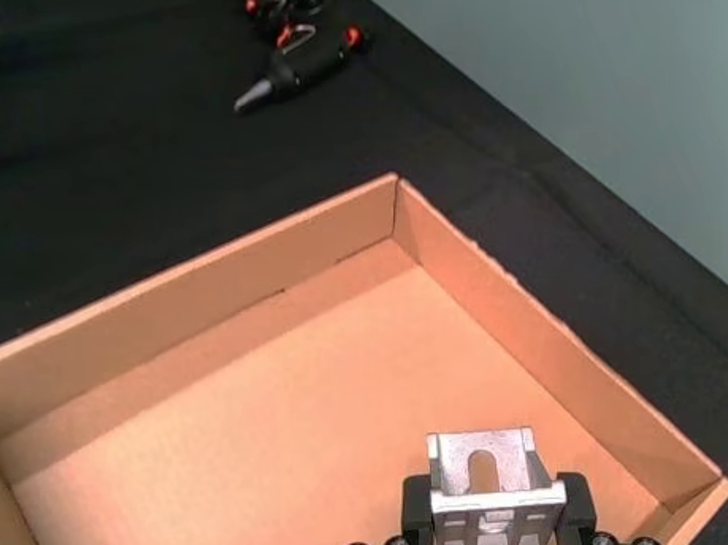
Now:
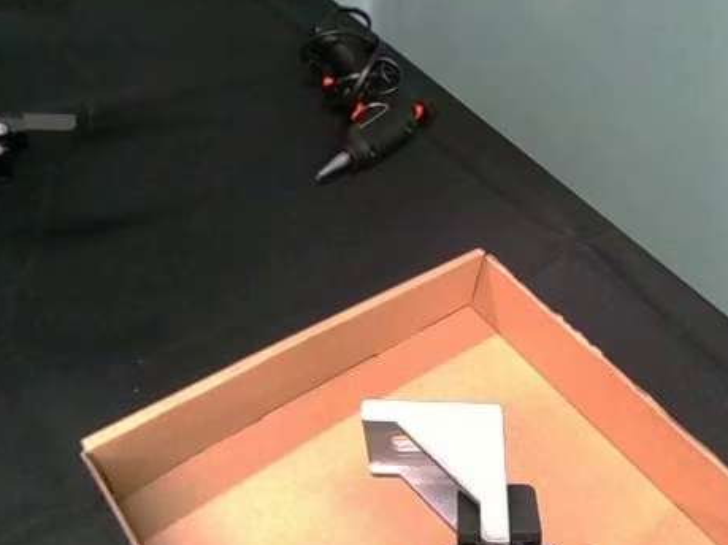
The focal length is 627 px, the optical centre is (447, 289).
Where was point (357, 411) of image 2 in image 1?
[257, 347]
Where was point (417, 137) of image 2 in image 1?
[353, 64]
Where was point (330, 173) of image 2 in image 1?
[250, 103]
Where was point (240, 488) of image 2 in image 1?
[122, 430]
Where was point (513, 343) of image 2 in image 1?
[435, 275]
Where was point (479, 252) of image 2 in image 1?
[392, 176]
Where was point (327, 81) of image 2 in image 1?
[250, 4]
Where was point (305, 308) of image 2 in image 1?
[212, 243]
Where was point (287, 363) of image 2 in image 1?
[171, 298]
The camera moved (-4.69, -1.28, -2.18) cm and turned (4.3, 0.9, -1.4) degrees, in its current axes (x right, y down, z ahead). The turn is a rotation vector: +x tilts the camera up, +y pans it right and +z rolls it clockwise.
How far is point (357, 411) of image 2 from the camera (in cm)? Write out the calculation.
Match in image 1: (257, 347)
Lens distortion: small
Without the rotation = (257, 347) rotated by (-4.3, -0.9, 1.4) degrees = (242, 390)
Parallax in x = 242 - 357 = -115 px
Pixels from centre = 242 - 447 = -205 px
Depth = (focal length · move right - pixels from centre · move ahead) / parallax = (627 · (-4.69) - (-205) · (-2.18)) / (-115) = (-2940.63 - 446.9) / (-115) = -3387.53 / (-115) = 29.5 cm
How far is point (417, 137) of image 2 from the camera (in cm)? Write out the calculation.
Match in image 1: (353, 64)
Lens distortion: small
Without the rotation = (353, 64) rotated by (-4.3, -0.9, 1.4) degrees = (350, 113)
Parallax in x = 350 - 417 = -67 px
Pixels from centre = 350 - 447 = -97 px
Depth = (focal length · move right - pixels from centre · move ahead) / parallax = (627 · (-4.69) - (-97) · (-2.18)) / (-67) = (-2940.63 - 211.46) / (-67) = -3152.09 / (-67) = 47.0 cm
